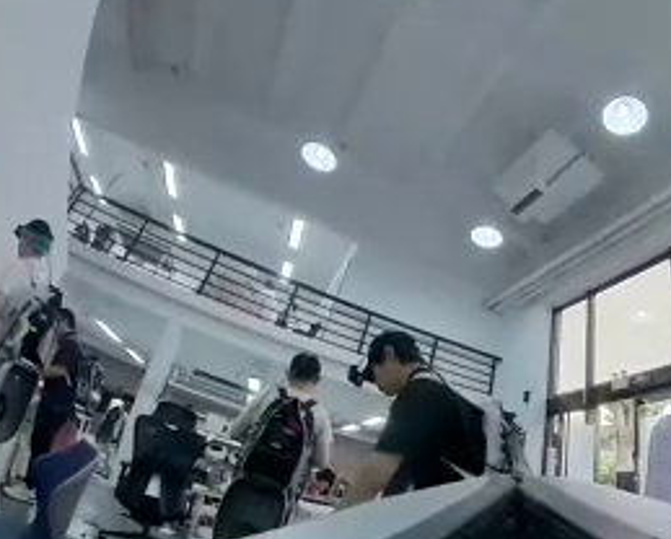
Prompt: Report the depth value at the point at 218,27. Answer in a sentence.
Response: From the viewpoint of this photo, the point at 218,27 is 5.74 m away.

Prompt: Do you think the point at 519,203 or the point at 498,255 is closer to the camera? Answer in a sentence.
Response: Between the point at 519,203 and the point at 498,255, the one more in the foreground is the point at 519,203.

Prompt: Nearer to camera: the point at 503,307, or the point at 669,47? Answer in a sentence.
Response: Comparing the point at 503,307 with the point at 669,47, the nearer to the camera is the point at 669,47.

Prompt: Find which of the point at 205,229 and the point at 643,340 lies farther from the camera. Answer in a sentence.
Response: For the point at 205,229 versus the point at 643,340, the deeper object is the point at 205,229.

Prompt: Estimate the real-world distance between the point at 218,27 and the point at 205,229. Answer in a sentence.
Response: The estimated distance from the point at 205,229 to the point at 218,27 is 4.32 m.

Prompt: Checking: how far is the point at 669,47 from the point at 643,340? Answer in a sentence.
Response: The distance from the point at 669,47 to the point at 643,340 is 4.63 m.

